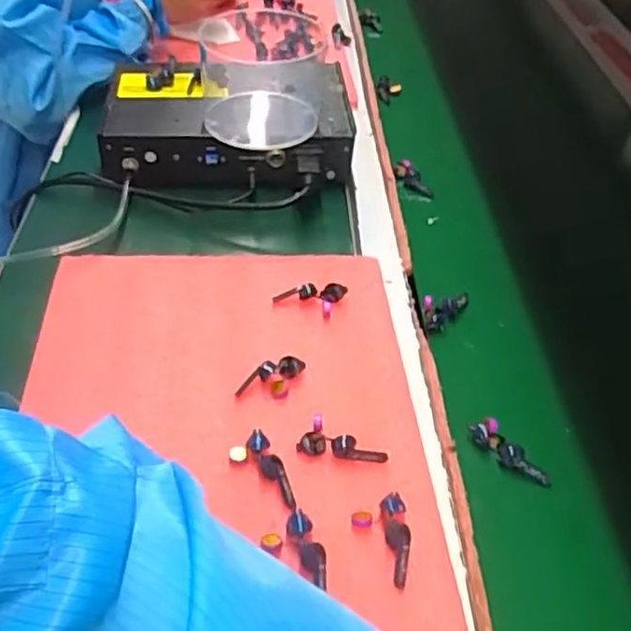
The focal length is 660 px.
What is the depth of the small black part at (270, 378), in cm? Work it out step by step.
Edges: (234, 395), (306, 363)
True size ≈ 5.3 cm
Size in pixels = √((306 - 234)² + (395 - 363)²) = 79 px
Distance from the camera = focal length × true size / size in pixels = 660 × 5.3 / 79 = 44.3 cm
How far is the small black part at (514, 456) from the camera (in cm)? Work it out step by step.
Edges: (482, 419), (544, 486)
True size ≈ 5.9 cm
Size in pixels = √((544 - 482)² + (486 - 419)²) = 91 px
Distance from the camera = focal length × true size / size in pixels = 660 × 5.9 / 91 = 42.8 cm
